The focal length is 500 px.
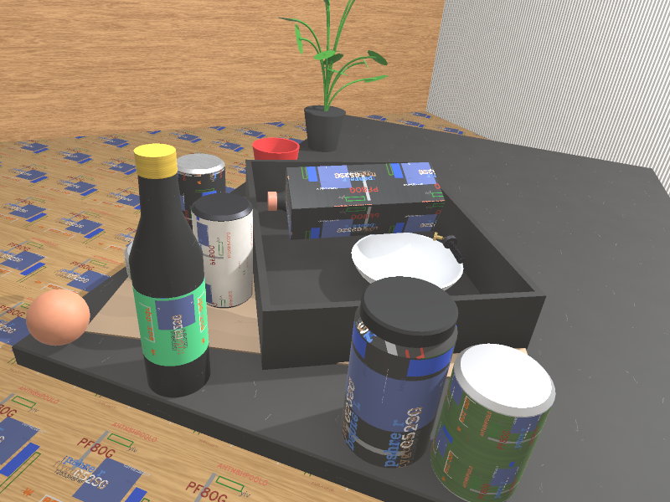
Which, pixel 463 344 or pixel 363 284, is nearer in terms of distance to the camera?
pixel 463 344

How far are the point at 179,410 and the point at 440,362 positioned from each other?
0.820 feet

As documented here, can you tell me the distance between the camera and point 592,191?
1010mm

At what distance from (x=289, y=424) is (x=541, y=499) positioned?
219 millimetres

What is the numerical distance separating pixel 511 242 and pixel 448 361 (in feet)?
1.544

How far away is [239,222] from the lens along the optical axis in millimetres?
530

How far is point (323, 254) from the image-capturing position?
703mm

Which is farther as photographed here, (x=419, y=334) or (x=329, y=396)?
(x=329, y=396)

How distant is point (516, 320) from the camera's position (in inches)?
21.19

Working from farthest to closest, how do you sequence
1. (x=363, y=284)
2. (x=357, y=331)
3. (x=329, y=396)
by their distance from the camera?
(x=363, y=284) > (x=329, y=396) > (x=357, y=331)

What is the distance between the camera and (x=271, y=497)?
1.129 m

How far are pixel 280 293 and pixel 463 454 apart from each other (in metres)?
0.309

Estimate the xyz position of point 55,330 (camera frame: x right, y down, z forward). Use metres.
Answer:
(-0.270, 0.077, 0.478)

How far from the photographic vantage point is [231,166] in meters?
2.835

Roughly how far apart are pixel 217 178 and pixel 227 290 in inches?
6.30

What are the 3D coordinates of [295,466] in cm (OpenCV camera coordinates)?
(-3.5, 19.1, 43.8)

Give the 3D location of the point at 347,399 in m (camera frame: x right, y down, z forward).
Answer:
(0.010, 0.124, 0.413)

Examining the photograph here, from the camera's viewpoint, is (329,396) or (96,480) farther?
(96,480)

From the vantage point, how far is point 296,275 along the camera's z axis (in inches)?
25.67

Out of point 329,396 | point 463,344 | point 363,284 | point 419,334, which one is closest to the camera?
point 419,334

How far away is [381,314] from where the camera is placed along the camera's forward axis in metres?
0.357

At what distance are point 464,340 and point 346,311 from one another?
145 millimetres

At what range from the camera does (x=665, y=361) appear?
56.5cm
